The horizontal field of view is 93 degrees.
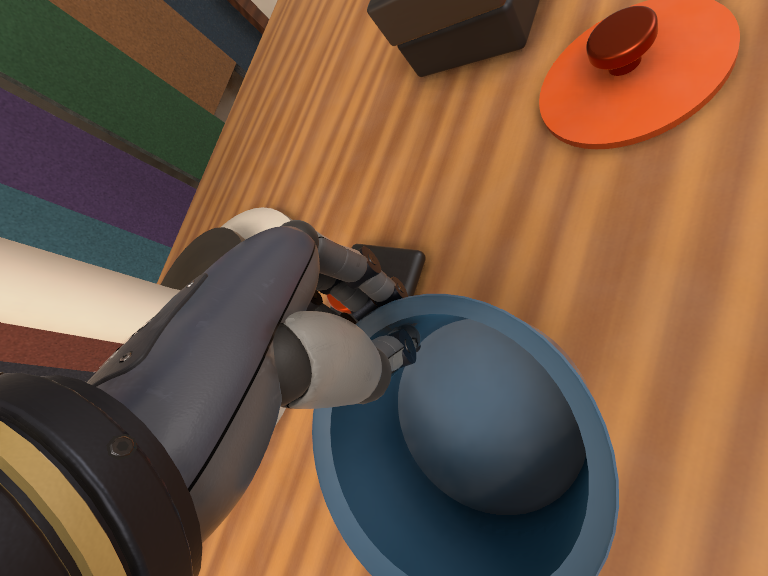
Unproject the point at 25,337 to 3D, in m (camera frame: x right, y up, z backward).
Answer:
(-1.127, -0.156, -1.153)

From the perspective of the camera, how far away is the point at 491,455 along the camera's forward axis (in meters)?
0.22

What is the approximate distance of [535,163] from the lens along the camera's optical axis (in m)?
0.35

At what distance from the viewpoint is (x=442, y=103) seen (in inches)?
18.09

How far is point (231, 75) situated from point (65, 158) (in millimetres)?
783

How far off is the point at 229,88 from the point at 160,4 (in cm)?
37.8

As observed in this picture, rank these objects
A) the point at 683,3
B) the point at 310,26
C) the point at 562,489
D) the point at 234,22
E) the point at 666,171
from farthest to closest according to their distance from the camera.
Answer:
the point at 234,22 → the point at 310,26 → the point at 683,3 → the point at 666,171 → the point at 562,489

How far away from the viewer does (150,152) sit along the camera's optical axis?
132.1 centimetres

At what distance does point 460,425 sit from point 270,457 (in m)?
0.31

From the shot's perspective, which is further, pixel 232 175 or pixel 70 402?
pixel 232 175

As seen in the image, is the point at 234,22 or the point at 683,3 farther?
the point at 234,22

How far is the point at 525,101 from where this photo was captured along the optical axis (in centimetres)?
38.4

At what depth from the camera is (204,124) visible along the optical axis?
143.9cm

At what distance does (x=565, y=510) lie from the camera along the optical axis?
7.05 inches

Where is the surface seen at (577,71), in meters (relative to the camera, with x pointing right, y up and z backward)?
(0.181, 0.203, -0.343)

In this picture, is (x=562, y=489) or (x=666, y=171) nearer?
(x=562, y=489)

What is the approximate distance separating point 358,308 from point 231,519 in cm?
41.5

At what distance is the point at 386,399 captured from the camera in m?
0.24

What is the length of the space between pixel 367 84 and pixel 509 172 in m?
0.33

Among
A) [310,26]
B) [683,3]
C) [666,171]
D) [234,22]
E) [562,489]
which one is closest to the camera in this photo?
[562,489]

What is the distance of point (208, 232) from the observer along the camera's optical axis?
2.000 ft

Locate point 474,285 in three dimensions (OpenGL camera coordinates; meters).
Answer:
(0.087, 0.002, -0.353)

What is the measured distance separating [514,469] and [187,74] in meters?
1.68
